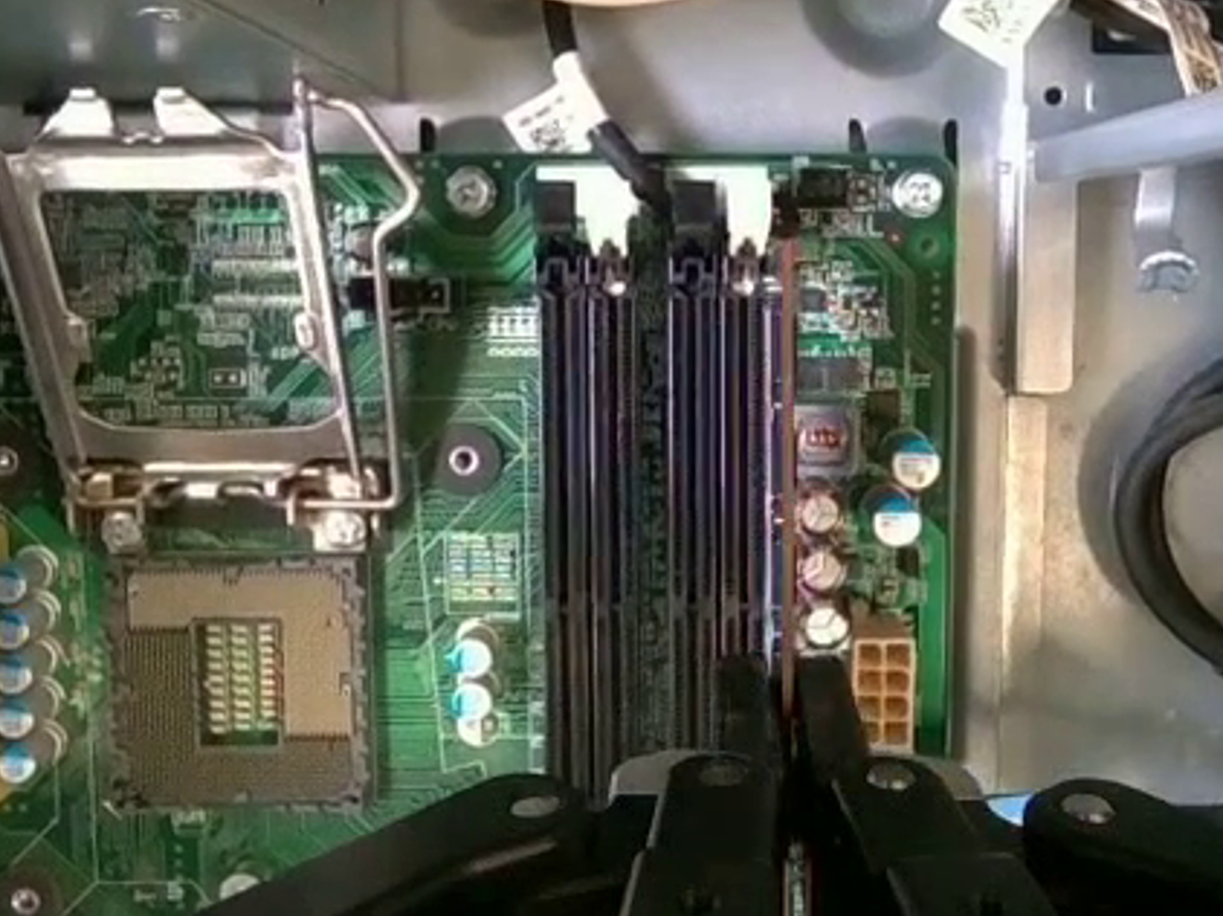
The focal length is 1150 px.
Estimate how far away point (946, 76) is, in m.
0.196
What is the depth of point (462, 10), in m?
0.191
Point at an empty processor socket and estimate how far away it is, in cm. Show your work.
Pixel: (224, 659)
Edges: (121, 686), (364, 680)
Size in pixels = sqrt((364 - 121)**2 + (686 - 680)**2) = 243 px
Physical size ~ 4.1 cm
Distance = focal length * physical size / size in pixels = 1150 * 4.1 / 243 = 19.4 cm
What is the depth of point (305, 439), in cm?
18.0
